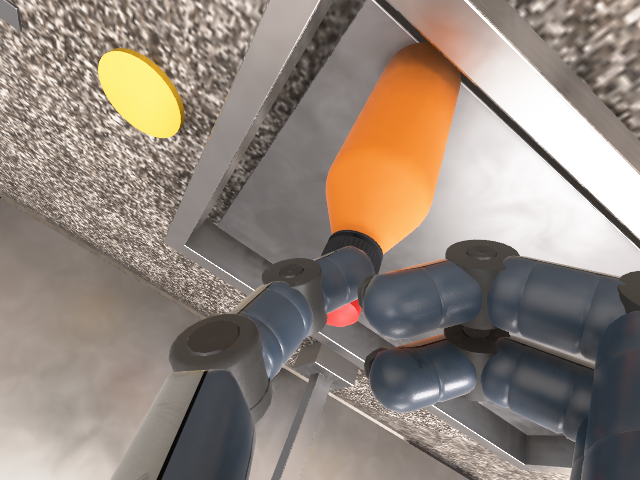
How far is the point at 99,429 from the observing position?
2.209ft

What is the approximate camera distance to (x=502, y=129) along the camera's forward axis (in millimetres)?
295

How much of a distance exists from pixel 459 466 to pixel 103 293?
1.055 metres

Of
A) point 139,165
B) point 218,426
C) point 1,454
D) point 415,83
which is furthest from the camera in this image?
point 1,454

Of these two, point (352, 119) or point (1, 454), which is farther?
point (1, 454)

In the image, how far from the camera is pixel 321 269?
0.111m

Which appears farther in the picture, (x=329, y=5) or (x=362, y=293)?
(x=329, y=5)

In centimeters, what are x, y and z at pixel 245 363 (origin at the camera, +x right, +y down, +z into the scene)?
(-1.6, 2.7, 7.9)

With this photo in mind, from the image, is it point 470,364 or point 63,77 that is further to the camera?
point 63,77

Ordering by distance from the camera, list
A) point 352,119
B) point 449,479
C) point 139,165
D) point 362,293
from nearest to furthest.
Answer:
point 362,293 < point 352,119 < point 139,165 < point 449,479

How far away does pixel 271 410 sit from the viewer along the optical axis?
84.3 centimetres

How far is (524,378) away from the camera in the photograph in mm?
83

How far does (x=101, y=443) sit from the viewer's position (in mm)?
667

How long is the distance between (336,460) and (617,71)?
35.76 inches

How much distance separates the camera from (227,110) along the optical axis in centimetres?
32.1

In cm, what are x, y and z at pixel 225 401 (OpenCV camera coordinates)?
(-1.8, 3.0, 6.8)

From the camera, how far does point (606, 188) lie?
0.833ft

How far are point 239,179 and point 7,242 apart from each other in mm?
571

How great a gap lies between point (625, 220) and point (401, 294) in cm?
28.0

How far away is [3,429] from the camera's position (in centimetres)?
61.0

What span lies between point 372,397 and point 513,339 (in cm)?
88.2

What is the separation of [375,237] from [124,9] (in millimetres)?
358

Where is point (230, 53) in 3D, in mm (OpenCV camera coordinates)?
(-85, -177, 347)
